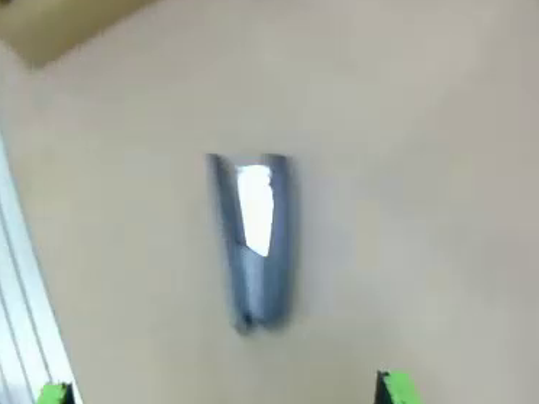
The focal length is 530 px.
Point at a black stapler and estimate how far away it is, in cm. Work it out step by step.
Pixel: (254, 238)
Opposite edges: (249, 161), (274, 324)
Size in pixels = √((274 - 249)² + (324 - 161)²) = 165 px
Actual size ≈ 11.1 cm
Distance from the camera = focal length · actual size / size in pixels = 530 · 11.1 / 165 = 35.7 cm
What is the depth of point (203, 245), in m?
0.38
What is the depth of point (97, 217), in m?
0.40
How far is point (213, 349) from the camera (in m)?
0.37
